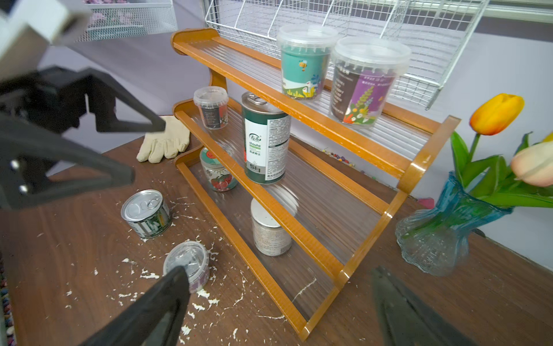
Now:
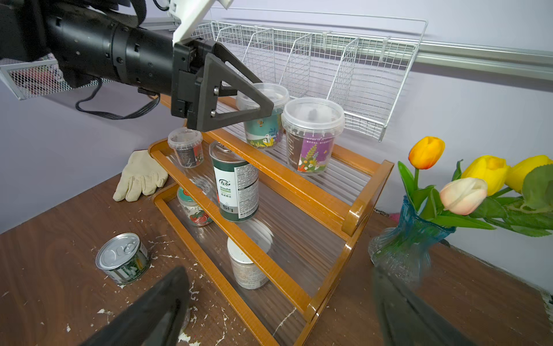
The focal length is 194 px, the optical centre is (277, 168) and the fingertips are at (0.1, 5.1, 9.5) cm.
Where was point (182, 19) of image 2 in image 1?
out of view
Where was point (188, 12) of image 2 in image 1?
out of view
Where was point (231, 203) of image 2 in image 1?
[259, 161]
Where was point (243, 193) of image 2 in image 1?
[273, 151]
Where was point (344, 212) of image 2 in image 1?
[403, 164]
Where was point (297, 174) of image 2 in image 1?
[342, 125]
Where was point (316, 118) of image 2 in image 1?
[377, 53]
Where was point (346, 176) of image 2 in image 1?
[399, 133]
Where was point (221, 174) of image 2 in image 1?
[252, 127]
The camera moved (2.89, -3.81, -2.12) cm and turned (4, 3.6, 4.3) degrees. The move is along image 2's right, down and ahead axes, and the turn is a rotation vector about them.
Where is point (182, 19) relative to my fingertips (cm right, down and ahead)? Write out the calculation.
In image 1: out of view, so can't triangulate
Depth by eye ≈ 16.2 cm
Right of the camera ≈ -8.0 cm
Down from the camera ≈ -11.6 cm
Offset = (right, down, depth) - fingertips = (-8.0, -11.6, 16.2) - (0.1, 5.1, 9.5) = (-8.1, -16.7, 6.7) cm
Between the fingers? no
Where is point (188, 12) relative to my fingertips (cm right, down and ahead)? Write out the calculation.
In image 1: out of view, so can't triangulate
Depth by eye ≈ 15.8 cm
Right of the camera ≈ -7.4 cm
Down from the camera ≈ -11.9 cm
Offset = (right, down, depth) - fingertips = (-7.4, -11.9, 15.8) - (0.1, 5.1, 9.5) = (-7.5, -17.0, 6.3) cm
Between the fingers? no
